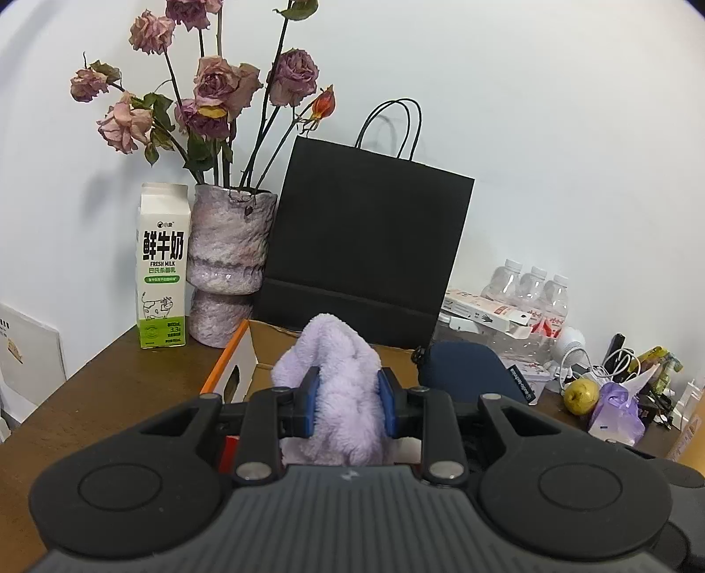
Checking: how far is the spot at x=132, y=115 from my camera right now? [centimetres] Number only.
27.6

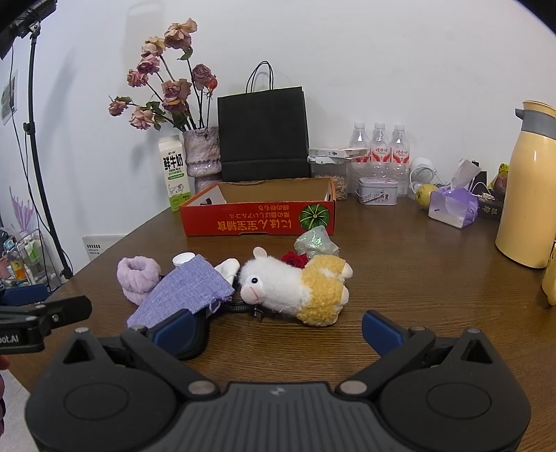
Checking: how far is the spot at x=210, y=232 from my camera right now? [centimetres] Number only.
53.9

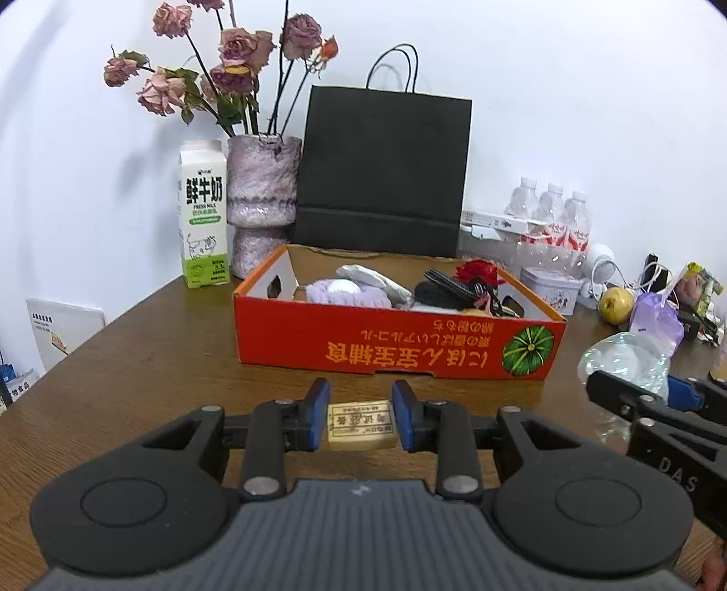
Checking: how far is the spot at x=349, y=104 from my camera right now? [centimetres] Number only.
45.2

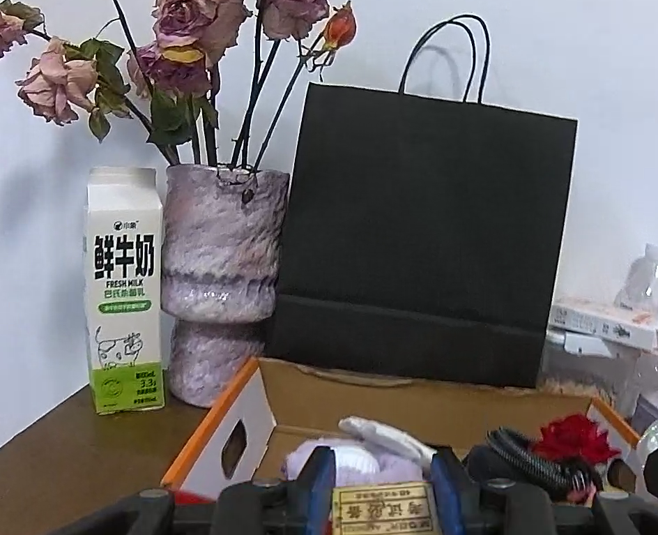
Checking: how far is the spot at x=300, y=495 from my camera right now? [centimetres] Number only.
10.1

